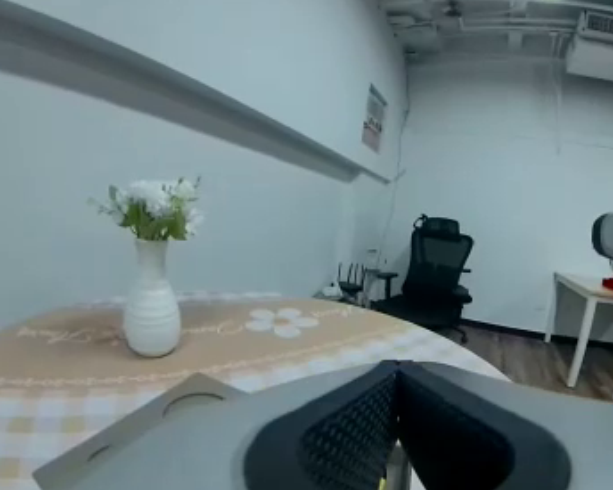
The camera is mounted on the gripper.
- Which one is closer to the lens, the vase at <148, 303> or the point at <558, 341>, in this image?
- the vase at <148, 303>
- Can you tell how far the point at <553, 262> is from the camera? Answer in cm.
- 183.3 cm
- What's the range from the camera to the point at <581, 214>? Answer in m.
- 1.641 m
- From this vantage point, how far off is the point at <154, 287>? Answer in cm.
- 45.3 cm
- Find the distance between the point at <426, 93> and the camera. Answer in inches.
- 96.8 in
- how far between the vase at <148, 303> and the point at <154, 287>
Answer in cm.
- 2.7 cm
